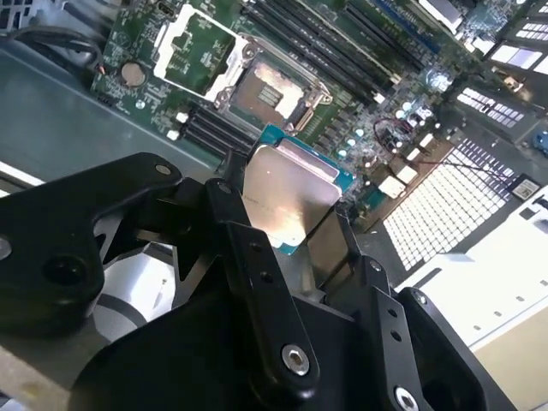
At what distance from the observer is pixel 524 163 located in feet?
0.775

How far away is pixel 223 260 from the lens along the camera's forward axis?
3.36 inches

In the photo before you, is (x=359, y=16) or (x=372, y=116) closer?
(x=359, y=16)

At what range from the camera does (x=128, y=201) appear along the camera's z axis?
86 millimetres

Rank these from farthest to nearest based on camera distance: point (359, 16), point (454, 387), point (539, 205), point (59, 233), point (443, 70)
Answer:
1. point (443, 70)
2. point (359, 16)
3. point (539, 205)
4. point (454, 387)
5. point (59, 233)

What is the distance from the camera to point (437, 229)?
0.919ft

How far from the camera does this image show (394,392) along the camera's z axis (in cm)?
6.6

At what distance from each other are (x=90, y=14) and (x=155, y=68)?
88mm

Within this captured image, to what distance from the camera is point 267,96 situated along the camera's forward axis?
31.7 cm

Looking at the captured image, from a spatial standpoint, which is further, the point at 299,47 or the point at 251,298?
the point at 299,47

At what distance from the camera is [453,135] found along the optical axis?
313 mm

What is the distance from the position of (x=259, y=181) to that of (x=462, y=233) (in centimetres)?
19.1

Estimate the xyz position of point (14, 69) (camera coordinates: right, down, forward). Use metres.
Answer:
(-0.219, -0.115, 0.284)

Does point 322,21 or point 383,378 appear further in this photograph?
point 322,21

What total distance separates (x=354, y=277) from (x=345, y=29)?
250 millimetres

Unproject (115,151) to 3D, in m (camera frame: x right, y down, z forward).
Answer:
(-0.139, -0.047, 0.297)

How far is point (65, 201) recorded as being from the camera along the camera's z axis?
75 millimetres

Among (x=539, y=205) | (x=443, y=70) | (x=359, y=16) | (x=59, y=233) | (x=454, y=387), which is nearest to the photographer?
(x=59, y=233)

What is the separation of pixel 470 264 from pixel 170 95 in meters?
0.289

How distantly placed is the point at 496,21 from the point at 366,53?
0.112 meters

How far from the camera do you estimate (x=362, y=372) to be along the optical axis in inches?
2.94

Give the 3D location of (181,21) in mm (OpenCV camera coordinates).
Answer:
(-70, -140, 257)

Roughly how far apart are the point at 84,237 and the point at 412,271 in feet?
0.859
